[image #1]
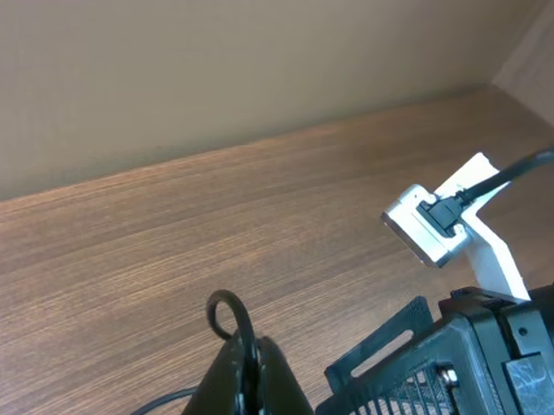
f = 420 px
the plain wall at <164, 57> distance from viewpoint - 44.6 centimetres
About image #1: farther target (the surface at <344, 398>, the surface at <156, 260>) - the surface at <156, 260>
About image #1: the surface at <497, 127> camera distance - 77.0 centimetres
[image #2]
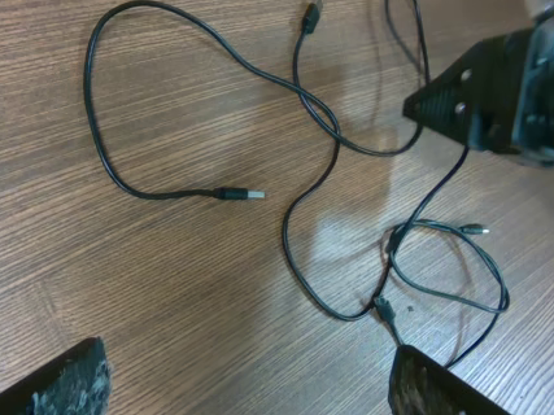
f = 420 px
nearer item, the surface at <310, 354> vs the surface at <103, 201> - the surface at <103, 201>
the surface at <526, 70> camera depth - 23.7 centimetres
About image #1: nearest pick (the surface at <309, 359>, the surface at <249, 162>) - the surface at <309, 359>
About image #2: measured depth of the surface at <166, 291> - 24.1 centimetres
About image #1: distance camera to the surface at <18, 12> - 34.1 centimetres
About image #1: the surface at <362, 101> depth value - 70.4 centimetres
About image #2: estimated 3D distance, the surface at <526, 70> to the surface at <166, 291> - 23.5 centimetres
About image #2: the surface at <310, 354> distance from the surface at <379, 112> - 20.8 centimetres
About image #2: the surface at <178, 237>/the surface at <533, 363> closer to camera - the surface at <178, 237>
